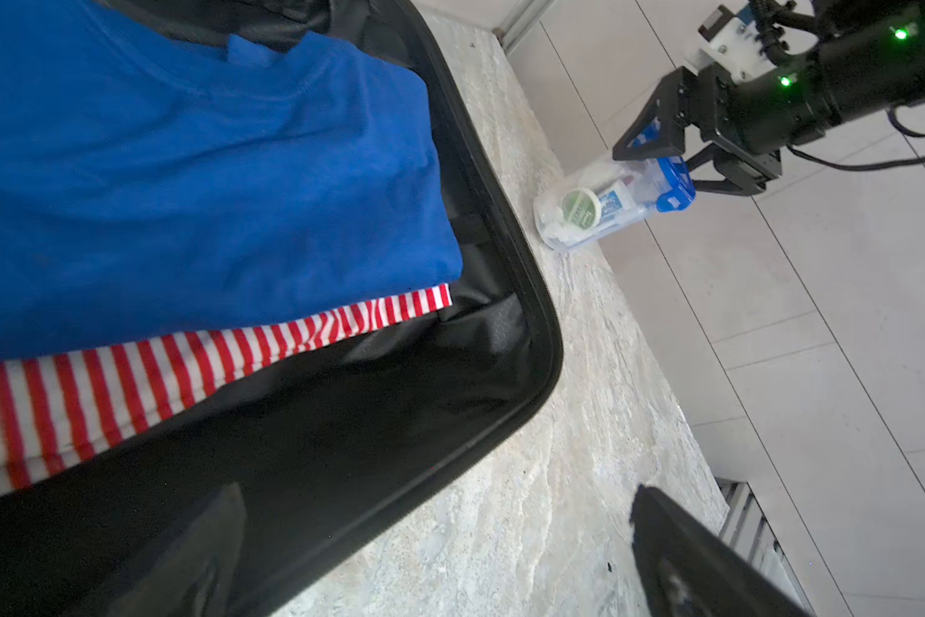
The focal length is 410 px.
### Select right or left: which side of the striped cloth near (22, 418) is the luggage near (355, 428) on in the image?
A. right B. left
A

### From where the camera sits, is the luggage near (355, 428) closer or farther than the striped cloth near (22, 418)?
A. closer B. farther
B

